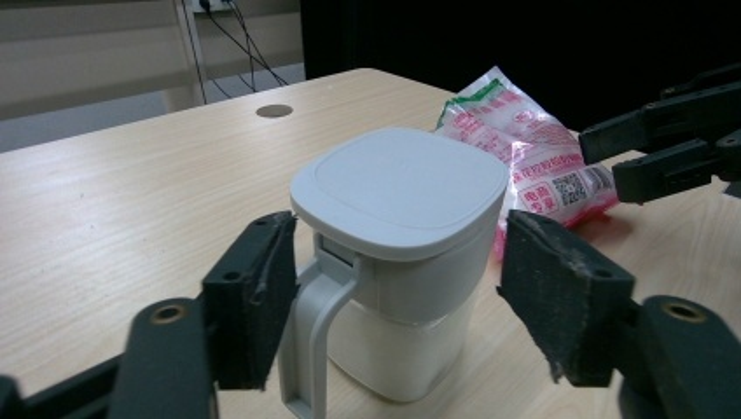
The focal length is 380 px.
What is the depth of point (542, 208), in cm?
27.5
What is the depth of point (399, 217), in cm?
13.3
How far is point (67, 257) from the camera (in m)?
0.271
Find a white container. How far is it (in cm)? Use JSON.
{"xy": [397, 196], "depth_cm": 14.3}
